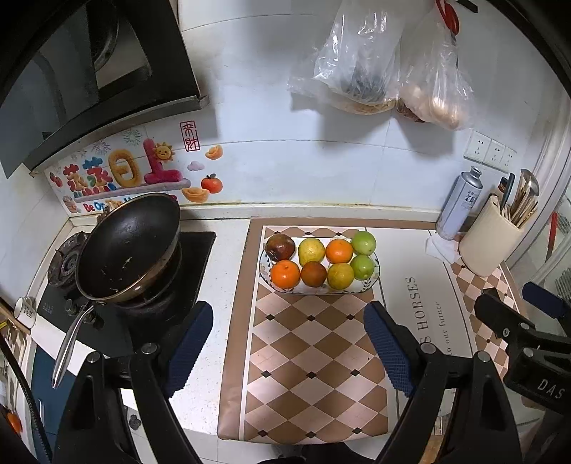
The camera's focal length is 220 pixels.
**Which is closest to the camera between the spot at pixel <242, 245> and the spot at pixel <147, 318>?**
the spot at pixel <147, 318>

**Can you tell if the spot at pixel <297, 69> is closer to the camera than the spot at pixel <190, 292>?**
yep

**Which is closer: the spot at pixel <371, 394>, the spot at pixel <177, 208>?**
the spot at pixel <371, 394>

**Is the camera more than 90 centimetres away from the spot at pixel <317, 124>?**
nope

